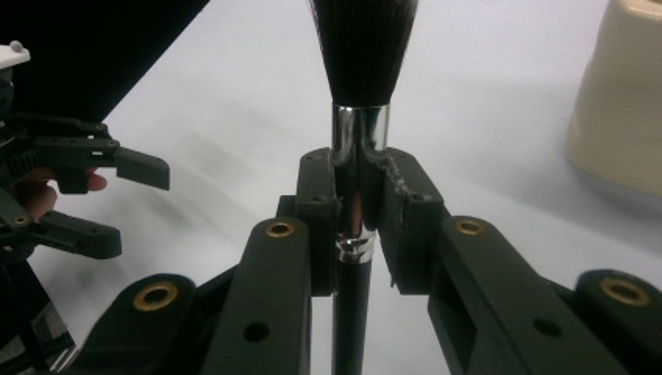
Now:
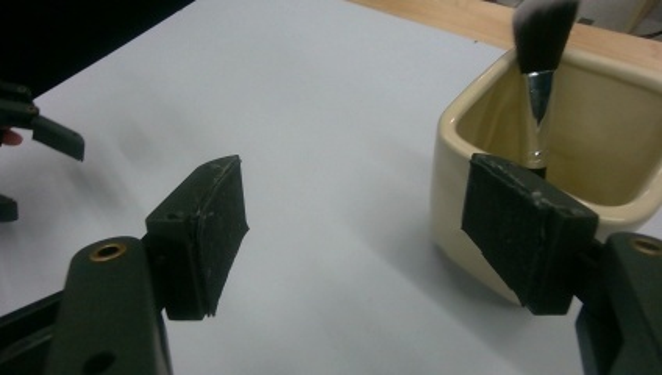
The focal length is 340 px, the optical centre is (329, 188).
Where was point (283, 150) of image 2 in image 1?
hidden
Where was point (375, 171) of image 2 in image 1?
[472, 111]
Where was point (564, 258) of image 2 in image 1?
on the gripper
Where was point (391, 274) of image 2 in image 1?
[533, 215]
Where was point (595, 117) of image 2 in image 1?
out of view
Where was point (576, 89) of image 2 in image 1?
out of view
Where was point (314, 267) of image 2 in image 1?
hidden
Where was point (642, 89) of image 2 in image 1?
out of view
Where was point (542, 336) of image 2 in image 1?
out of view
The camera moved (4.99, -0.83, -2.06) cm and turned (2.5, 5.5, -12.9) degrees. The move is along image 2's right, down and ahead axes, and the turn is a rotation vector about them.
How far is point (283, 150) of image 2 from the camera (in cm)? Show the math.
In image 1: hidden, so can't triangulate
Depth ≈ 30.4 cm
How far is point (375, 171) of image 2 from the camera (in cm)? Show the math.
In image 1: (472, 111)
Lens distortion: small
With the camera's turn undone = (472, 111) rotated by (-2.5, -5.5, 12.9) degrees = (446, 158)
Shift in x = 446 - 375 = 71 px
Pixels from centre = 446 - 329 = 117 px
Depth = (focal length · move right - pixels from centre · move ahead) / shift = (340 · 4.99 - 117 · (-2.06)) / 71 = (1696.6 - (-241.02)) / 71 = 1937.62 / 71 = 27.3 cm
